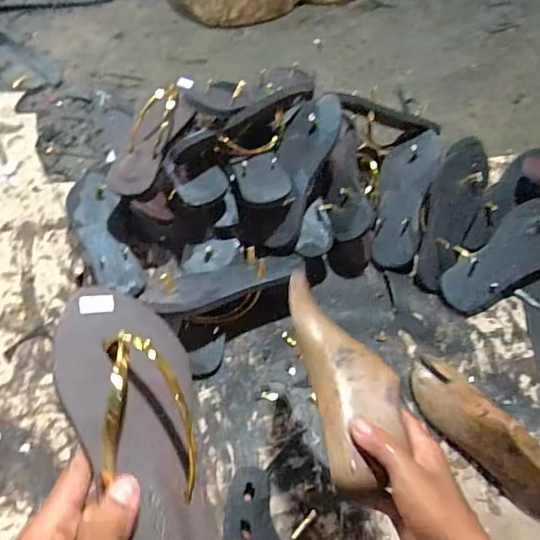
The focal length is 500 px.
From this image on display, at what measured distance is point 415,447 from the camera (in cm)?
43.3

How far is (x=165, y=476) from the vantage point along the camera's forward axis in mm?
343

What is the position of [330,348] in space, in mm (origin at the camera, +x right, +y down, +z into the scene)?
(59, 77, 486)

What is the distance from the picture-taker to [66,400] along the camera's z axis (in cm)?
35.6

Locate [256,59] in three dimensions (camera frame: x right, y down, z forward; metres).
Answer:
(-0.031, -0.465, 1.099)

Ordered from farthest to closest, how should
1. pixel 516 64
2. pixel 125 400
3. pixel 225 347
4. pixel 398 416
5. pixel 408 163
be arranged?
pixel 516 64 → pixel 408 163 → pixel 225 347 → pixel 398 416 → pixel 125 400

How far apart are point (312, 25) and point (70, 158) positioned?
64.3 cm

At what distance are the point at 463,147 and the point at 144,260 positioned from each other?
549 mm

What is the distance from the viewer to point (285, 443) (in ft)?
2.132

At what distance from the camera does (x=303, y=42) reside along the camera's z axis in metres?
1.138

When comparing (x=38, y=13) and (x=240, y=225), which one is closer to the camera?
(x=240, y=225)

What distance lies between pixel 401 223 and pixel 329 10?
27.97 inches

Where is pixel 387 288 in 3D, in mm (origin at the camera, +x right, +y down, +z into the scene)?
(184, 28, 776)

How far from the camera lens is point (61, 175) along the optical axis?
3.009ft

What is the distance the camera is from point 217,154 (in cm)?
75.4

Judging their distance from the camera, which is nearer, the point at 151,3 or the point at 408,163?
the point at 408,163

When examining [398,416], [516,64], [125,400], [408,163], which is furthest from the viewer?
[516,64]

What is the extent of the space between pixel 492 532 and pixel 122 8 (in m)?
1.296

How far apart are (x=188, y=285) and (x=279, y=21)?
2.627ft

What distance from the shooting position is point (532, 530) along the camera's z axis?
1.944 feet

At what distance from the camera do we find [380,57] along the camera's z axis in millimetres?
1136

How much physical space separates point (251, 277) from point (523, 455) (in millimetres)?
400

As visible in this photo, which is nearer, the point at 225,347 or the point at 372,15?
the point at 225,347
